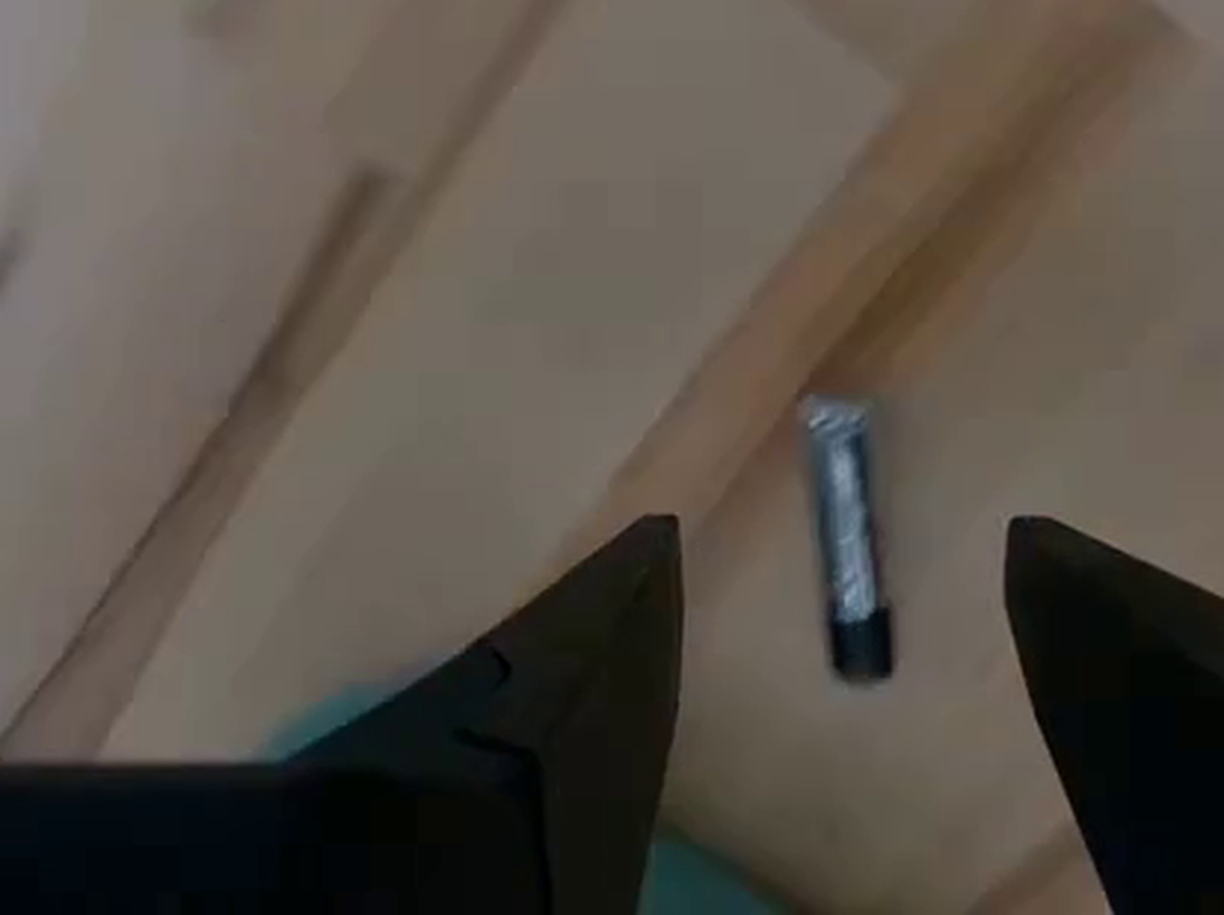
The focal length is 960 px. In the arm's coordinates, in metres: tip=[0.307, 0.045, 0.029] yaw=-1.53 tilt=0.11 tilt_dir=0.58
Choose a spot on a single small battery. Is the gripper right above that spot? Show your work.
Single small battery: pixel (846, 537)
Going straight down, the gripper lands at: (840, 489)
Offset right in the picture ≈ 0.001 m
Offset up in the picture ≈ -0.007 m
Picture right, in the arm's axes = (cos(yaw), sin(yaw)) = (cos(-1.53), sin(-1.53)) = (0.041, -0.999)
Picture up, in the arm's axes = (-sin(yaw), cos(yaw)) = (0.999, 0.041)
Move = offset right × picture right + offset up × picture up = 0.001 × (0.041, -0.999) + (-0.007) × (0.999, 0.041) = (-0.007, -0.001) m
Goal = tip + move = (0.307, 0.045) + (-0.007, -0.001) = (0.300, 0.044) m
Distance to move = √((-0.007)² + (-0.001)²) = 0.007 m
Lined up (within 0.02 m)? 0.007 < 0.02, so yes
